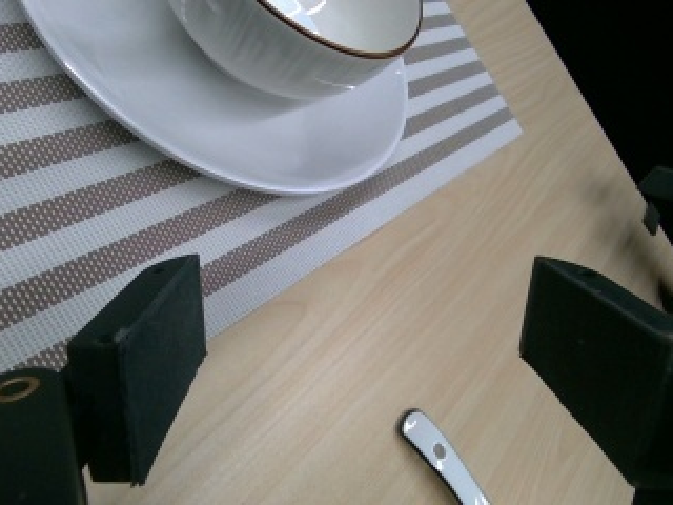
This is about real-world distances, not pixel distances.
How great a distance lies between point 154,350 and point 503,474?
229mm

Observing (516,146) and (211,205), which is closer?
(211,205)

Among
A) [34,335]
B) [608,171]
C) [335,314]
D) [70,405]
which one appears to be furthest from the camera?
[608,171]

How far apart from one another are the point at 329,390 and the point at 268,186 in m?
0.091

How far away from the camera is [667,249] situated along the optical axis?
1.624 ft

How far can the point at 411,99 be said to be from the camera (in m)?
0.304

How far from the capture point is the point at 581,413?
85 mm

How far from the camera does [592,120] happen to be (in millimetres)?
489

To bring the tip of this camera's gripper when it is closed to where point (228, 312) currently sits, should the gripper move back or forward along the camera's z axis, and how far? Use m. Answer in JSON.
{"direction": "forward", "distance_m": 0.067}

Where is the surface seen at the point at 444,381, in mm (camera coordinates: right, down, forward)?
(56, 67, 238)

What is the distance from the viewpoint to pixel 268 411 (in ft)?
0.581

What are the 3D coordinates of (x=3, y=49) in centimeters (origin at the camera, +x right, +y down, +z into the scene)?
(-12.1, -7.4, 16.2)

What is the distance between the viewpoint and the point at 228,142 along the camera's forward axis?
19.5 centimetres

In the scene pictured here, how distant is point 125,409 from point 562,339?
0.259 feet

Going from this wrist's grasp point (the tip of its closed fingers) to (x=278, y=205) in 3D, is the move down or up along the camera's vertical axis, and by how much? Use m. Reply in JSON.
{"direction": "up", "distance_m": 0.030}

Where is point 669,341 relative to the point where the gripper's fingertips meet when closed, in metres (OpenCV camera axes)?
(0.042, 0.005, -0.047)

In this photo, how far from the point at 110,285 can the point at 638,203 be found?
0.521m

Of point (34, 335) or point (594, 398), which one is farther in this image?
point (34, 335)

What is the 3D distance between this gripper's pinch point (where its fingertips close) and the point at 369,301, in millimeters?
114

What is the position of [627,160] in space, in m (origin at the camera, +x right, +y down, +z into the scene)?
(0.346, -0.109, 0.549)

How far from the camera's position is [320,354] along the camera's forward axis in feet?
0.655

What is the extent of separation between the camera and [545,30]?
0.541 metres

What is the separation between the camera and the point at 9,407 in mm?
56

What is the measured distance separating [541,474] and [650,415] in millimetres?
224

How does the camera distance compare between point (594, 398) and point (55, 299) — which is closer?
point (594, 398)

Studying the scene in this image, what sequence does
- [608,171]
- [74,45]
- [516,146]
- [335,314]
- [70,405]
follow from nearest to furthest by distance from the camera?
[70,405]
[74,45]
[335,314]
[516,146]
[608,171]

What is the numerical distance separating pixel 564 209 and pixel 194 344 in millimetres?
370
